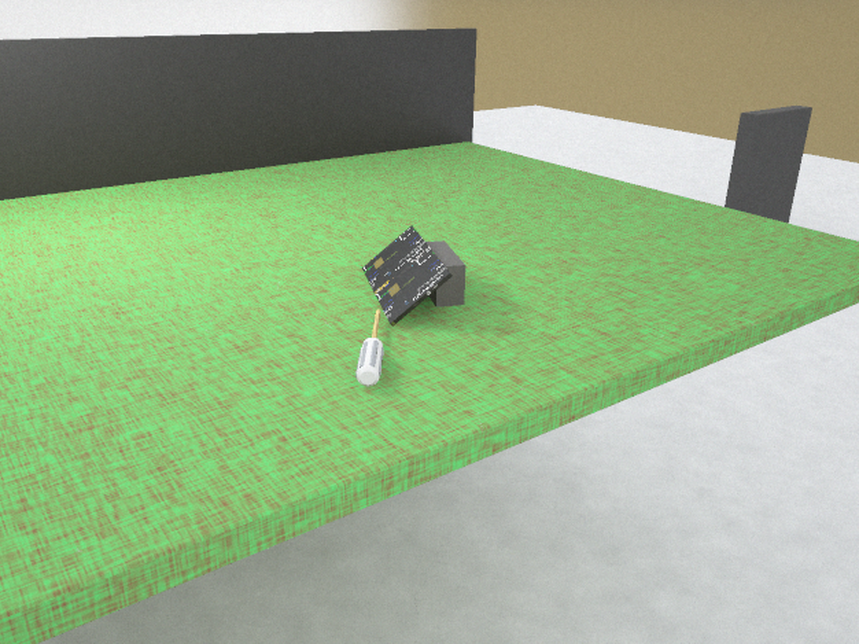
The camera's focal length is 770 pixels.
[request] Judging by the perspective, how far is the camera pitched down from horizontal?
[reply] 24 deg.
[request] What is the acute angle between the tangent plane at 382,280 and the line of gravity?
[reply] 51 deg.
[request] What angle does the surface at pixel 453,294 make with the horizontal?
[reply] 90 deg.
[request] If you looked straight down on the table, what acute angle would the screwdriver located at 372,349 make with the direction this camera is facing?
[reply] 0 deg.
